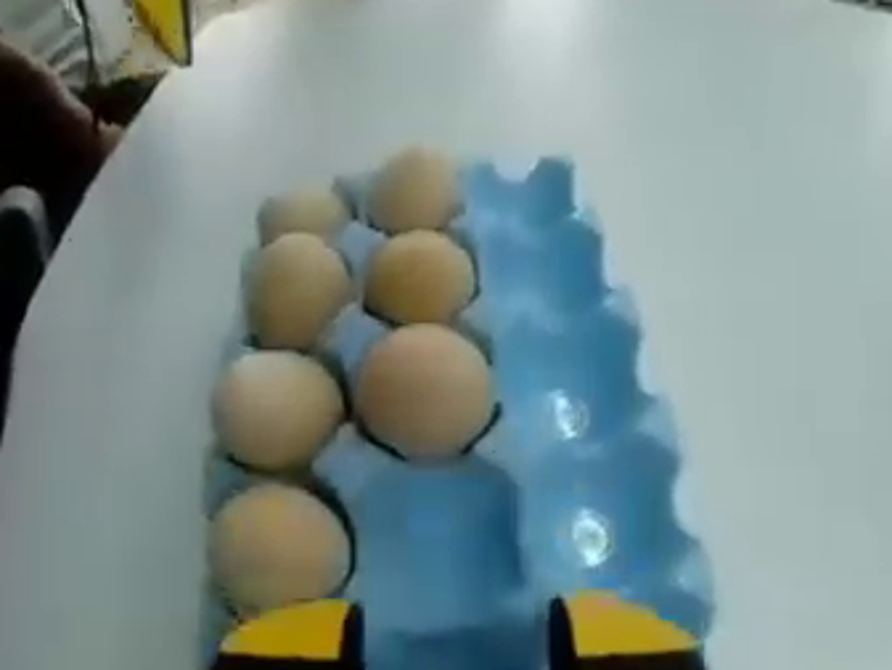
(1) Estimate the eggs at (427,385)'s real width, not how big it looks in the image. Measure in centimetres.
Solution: 4.0 centimetres
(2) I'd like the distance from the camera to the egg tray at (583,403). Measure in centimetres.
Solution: 17.7 centimetres
